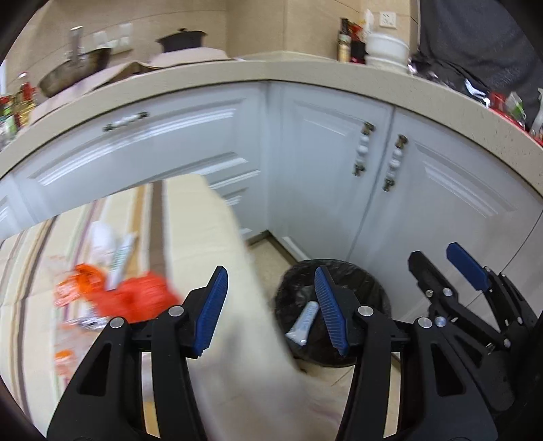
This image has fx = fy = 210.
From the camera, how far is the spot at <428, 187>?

Roughly 12.1 inches.

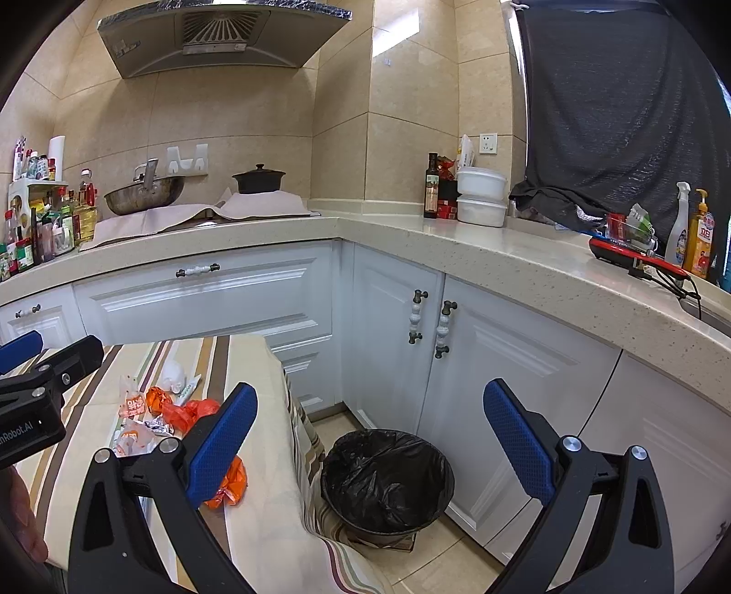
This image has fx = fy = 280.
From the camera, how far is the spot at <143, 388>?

Roughly 14.0 inches.

